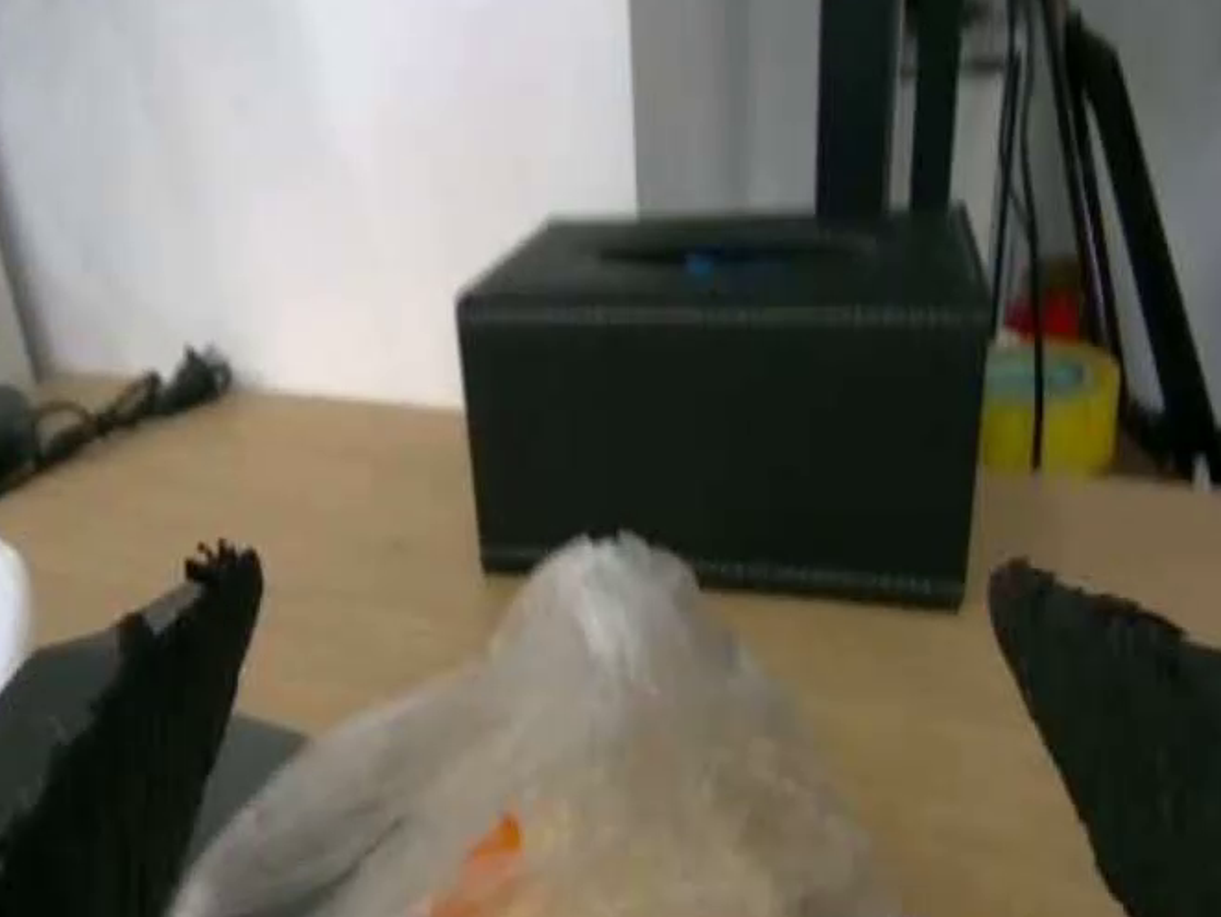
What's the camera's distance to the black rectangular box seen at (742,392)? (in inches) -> 13.1
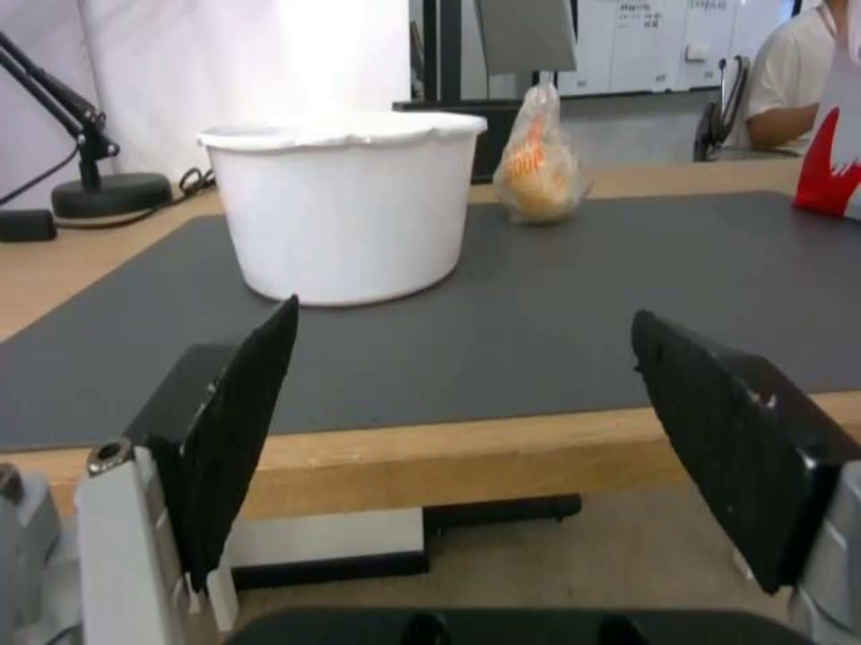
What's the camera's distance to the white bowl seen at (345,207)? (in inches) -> 11.4
